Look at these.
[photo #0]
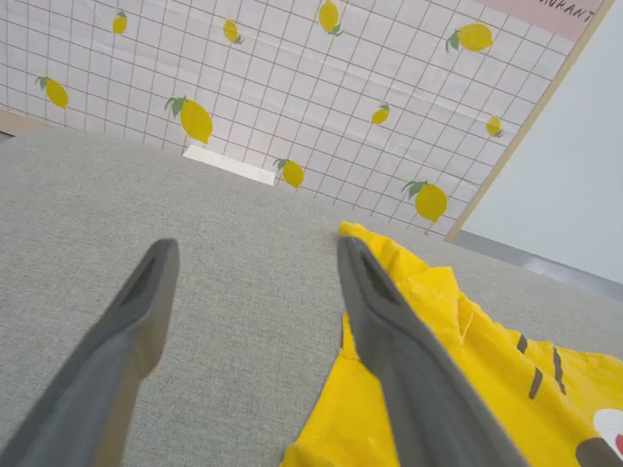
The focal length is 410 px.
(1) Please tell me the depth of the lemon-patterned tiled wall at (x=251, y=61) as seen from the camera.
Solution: Approximately 0.824 meters
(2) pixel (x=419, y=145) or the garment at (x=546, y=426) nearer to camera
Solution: The garment at (x=546, y=426)
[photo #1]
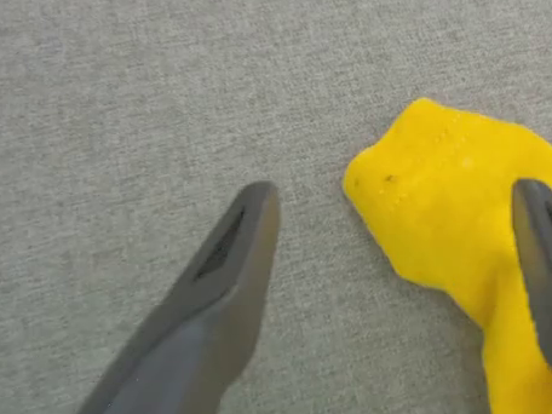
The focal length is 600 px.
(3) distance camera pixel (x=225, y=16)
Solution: Approximately 0.170 meters
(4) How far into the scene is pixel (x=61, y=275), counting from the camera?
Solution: Approximately 0.151 meters
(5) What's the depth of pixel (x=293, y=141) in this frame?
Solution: Approximately 0.157 meters
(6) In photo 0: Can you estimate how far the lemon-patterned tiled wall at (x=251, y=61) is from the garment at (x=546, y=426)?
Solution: Approximately 0.769 meters
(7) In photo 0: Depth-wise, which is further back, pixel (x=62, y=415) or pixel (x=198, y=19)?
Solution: Pixel (x=198, y=19)
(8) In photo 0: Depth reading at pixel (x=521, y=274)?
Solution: Approximately 0.511 meters
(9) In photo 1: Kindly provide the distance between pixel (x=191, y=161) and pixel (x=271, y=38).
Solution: Approximately 0.042 meters
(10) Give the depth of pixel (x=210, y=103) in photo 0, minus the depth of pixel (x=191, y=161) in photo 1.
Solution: 0.714 meters
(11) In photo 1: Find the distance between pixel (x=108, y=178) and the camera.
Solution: Approximately 0.157 meters
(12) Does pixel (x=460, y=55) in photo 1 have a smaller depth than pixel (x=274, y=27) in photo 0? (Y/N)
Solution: Y
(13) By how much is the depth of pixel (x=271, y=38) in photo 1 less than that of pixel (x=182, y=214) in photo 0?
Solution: 0.175 meters
